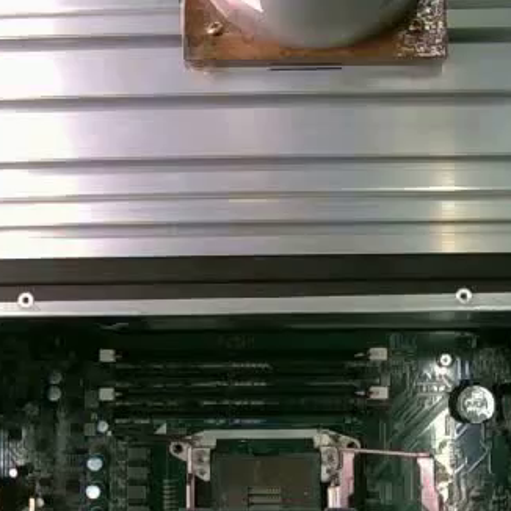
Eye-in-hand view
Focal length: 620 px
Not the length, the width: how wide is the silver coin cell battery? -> 2.5 cm
